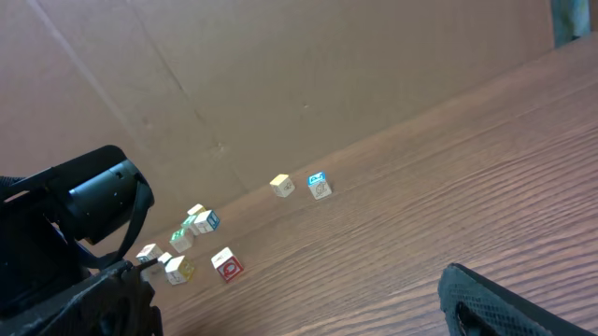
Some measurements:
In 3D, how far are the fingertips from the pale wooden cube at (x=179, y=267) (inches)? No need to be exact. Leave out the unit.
17
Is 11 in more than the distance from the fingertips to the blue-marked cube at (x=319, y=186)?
no
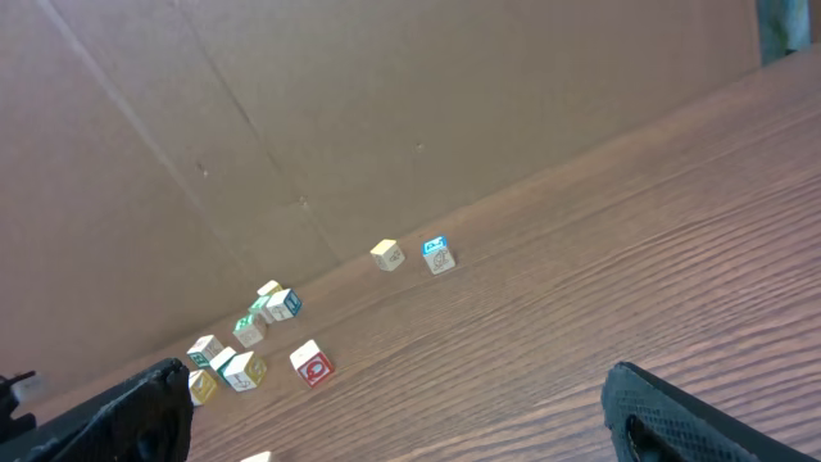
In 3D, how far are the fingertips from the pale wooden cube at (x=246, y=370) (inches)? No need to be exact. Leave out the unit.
17
